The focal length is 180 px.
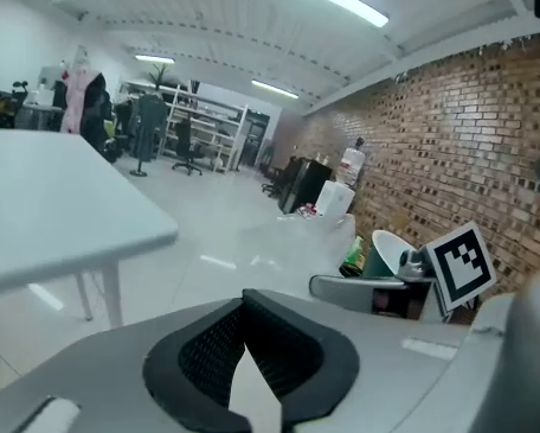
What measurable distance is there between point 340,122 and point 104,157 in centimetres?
332.8

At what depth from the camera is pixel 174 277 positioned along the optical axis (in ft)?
3.096

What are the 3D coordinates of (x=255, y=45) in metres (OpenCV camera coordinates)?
(-0.128, -3.032, 2.394)

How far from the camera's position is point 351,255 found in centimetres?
135.1

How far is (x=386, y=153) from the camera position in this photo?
1722mm

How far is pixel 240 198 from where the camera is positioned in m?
2.998

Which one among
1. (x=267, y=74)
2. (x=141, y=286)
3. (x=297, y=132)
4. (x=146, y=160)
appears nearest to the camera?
(x=141, y=286)

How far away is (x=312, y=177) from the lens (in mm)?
2671

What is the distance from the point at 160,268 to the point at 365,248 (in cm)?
181.6

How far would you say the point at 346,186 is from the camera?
198.7 centimetres

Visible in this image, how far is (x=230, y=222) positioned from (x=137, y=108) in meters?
1.989

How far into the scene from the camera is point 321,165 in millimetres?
2642

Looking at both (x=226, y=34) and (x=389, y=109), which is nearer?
(x=389, y=109)

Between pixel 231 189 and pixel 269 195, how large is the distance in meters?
1.001

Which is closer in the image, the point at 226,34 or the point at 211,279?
the point at 211,279

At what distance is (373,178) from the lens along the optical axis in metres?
1.866

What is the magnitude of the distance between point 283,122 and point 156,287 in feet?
16.154

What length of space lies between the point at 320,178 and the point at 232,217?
4.798 ft

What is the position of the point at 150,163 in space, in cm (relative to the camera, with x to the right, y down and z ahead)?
(-233.2, -104.6, 293.1)

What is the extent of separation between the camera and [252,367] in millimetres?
678

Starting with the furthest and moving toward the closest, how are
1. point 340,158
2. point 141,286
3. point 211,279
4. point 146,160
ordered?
point 340,158
point 146,160
point 211,279
point 141,286

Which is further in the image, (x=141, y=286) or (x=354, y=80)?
(x=354, y=80)

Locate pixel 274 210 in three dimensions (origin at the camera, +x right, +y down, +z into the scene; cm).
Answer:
(7.4, -10.0, 308.2)
